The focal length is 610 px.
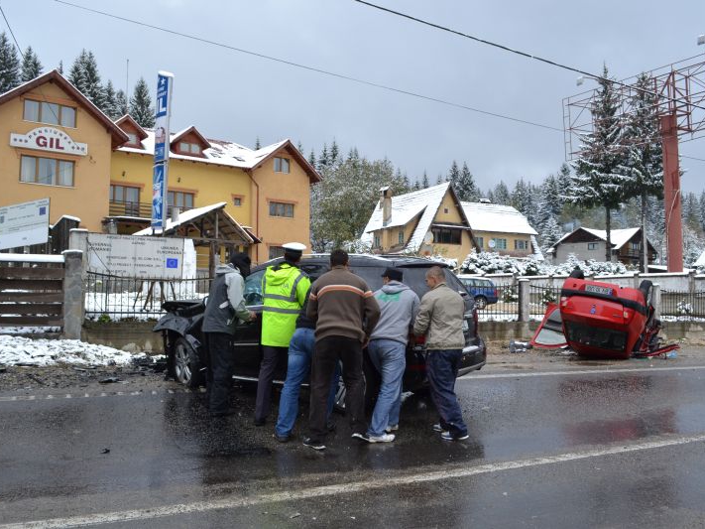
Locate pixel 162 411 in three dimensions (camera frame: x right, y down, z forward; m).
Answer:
(-2.11, 1.62, 6.74)

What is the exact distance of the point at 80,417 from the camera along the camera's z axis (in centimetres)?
642

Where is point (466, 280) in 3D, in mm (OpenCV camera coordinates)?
(3787, 527, 20275)

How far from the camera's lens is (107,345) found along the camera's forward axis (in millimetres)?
11348

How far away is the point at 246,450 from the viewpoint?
5357 mm

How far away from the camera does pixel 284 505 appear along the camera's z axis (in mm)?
4038

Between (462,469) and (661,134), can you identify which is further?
(661,134)

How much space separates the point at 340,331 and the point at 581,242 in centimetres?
7327

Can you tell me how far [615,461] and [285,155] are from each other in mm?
36102

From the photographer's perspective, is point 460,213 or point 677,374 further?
point 460,213

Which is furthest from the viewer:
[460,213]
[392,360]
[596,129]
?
[460,213]

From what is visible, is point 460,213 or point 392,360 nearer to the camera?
point 392,360

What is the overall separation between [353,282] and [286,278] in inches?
27.9

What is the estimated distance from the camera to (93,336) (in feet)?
37.1

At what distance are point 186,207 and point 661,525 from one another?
35.2 m

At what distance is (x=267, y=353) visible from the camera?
6.02 metres

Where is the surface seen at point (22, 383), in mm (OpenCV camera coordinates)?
(-4474, 1612, 8254)

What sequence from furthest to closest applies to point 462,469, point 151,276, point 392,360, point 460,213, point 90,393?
point 460,213, point 151,276, point 90,393, point 392,360, point 462,469

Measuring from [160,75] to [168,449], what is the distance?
663 inches

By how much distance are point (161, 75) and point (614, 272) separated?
1144 inches

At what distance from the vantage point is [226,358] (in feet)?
21.5

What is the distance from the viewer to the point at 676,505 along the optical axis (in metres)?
4.14

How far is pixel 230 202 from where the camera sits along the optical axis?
1487 inches
